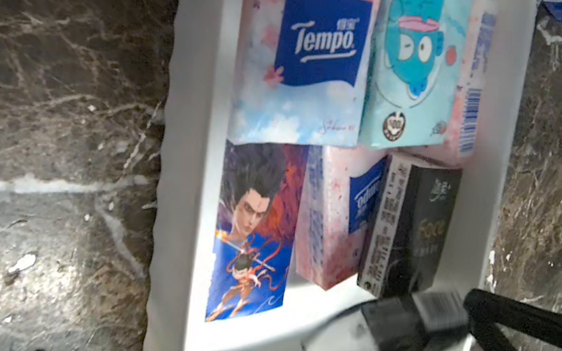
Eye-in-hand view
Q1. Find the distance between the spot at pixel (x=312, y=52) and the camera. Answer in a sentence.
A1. The spot at pixel (x=312, y=52) lies at roughly 14 centimetres from the camera.

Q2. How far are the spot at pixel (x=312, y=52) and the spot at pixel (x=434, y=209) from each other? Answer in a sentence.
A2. The segment joining the spot at pixel (x=312, y=52) and the spot at pixel (x=434, y=209) has a length of 11 centimetres.

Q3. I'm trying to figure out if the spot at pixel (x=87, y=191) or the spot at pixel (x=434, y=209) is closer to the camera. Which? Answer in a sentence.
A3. When the spot at pixel (x=87, y=191) and the spot at pixel (x=434, y=209) are compared by distance to the camera, the closer is the spot at pixel (x=87, y=191).

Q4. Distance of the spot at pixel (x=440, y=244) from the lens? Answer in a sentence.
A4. The z-distance from the camera to the spot at pixel (x=440, y=244) is 23 centimetres.

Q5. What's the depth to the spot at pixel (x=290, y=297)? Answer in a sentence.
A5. The photo places the spot at pixel (x=290, y=297) at a depth of 24 centimetres.

